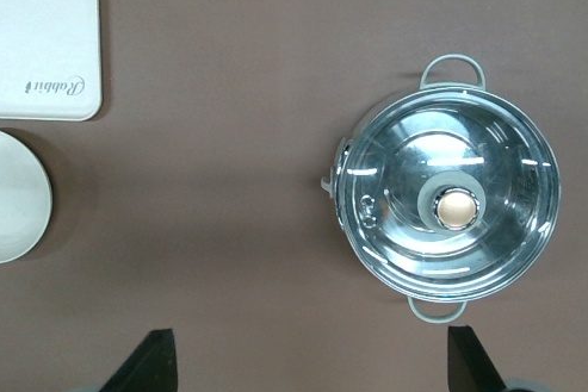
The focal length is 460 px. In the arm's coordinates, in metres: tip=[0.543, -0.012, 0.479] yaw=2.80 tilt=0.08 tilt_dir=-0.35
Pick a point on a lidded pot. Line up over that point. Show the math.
Lidded pot: at (450, 205)
Going straight down, the gripper lands at: (355, 182)
Gap right in the image ≈ 0.096 m
Gap up in the image ≈ -0.014 m
Image right, in the arm's axes = (cos(yaw), sin(yaw)) = (cos(2.80), sin(2.80)) = (-0.942, 0.335)
Image up, in the arm's axes = (-sin(yaw), cos(yaw)) = (-0.335, -0.942)
Move = gap right · image right + gap up · image up = 0.096 · (-0.942, 0.335) + (-0.014) · (-0.335, -0.942) = (-0.086, 0.045) m
Target = tip + move = (0.543, -0.012) + (-0.086, 0.045) = (0.457, 0.033) m
Distance to move = √((-0.086)² + 0.045²) = 0.097 m
Lined up before the move (within 0.02 m)? 0.097 ≥ 0.02, so no
